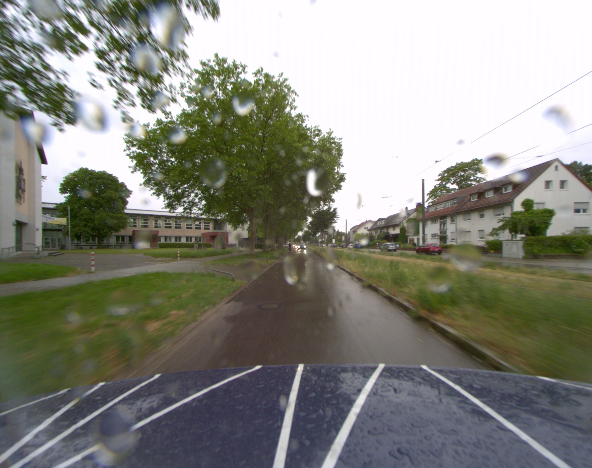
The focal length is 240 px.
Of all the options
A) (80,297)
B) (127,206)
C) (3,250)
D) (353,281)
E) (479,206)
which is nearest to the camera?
(80,297)

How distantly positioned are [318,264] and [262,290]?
9614 millimetres

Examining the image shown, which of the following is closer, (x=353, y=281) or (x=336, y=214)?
(x=353, y=281)

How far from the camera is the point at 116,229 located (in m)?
46.4

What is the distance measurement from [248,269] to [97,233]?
51.3 m

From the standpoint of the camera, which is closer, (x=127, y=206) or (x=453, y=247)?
(x=453, y=247)

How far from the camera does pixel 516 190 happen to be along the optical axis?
28244 millimetres

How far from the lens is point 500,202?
28927 mm

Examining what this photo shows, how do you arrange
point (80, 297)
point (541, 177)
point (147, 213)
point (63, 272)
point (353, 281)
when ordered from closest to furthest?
1. point (80, 297)
2. point (353, 281)
3. point (63, 272)
4. point (541, 177)
5. point (147, 213)

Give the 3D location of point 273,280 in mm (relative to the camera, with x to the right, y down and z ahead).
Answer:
(-971, 2136, 10770)

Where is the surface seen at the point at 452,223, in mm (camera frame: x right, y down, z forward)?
(25768, -1619, 38555)

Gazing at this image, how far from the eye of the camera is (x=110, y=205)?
45.9 m

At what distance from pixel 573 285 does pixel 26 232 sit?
4506 cm

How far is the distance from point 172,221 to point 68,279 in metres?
55.7

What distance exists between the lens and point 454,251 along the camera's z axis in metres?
30.1

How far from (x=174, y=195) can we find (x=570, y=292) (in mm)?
27843

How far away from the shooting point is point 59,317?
182 inches

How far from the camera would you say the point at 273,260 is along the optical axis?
21499 millimetres

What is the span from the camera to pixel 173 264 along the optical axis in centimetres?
1694

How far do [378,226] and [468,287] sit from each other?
7140cm

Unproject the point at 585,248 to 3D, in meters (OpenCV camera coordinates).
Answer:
(23.35, 1.21, 18.61)

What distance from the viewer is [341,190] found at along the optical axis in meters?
29.4

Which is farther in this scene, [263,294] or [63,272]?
[63,272]
